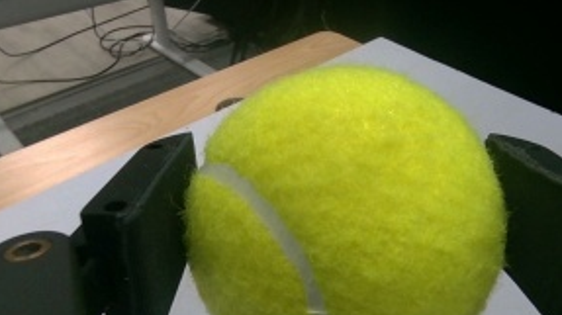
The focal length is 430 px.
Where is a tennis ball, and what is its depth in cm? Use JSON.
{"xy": [343, 208], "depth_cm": 7.6}
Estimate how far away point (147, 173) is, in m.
0.09
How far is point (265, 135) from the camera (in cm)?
8.2
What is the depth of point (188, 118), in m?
0.47
